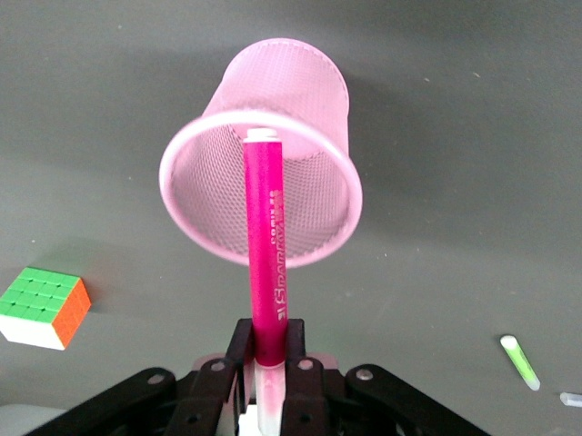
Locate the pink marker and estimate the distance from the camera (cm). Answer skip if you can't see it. x=265, y=236, 14cm
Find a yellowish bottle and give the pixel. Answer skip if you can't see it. skip
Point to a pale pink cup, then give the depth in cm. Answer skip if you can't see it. x=309, y=200, 21cm
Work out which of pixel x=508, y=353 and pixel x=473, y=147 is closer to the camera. pixel x=473, y=147
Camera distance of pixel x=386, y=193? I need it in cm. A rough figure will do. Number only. 27
